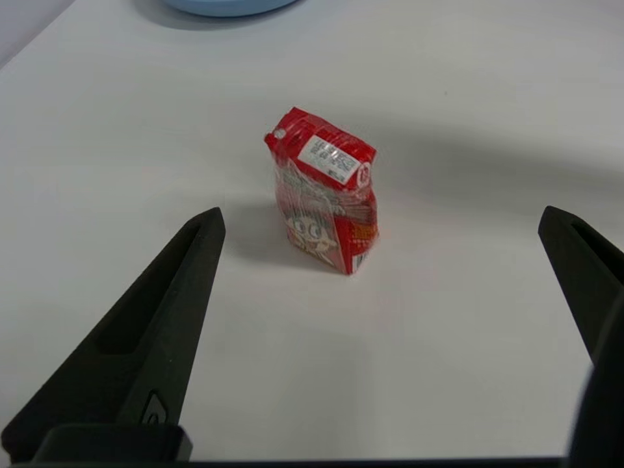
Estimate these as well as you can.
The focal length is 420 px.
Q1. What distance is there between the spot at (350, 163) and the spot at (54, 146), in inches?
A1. Around 10.4 in

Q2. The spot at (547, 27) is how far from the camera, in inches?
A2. Around 13.7 in

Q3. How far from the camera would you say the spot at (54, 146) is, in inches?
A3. Around 13.2 in

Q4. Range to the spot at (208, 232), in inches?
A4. Around 4.4 in

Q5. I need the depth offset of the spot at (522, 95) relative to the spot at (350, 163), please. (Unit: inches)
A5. Around 5.1 in

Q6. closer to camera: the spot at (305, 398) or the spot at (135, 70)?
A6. The spot at (305, 398)

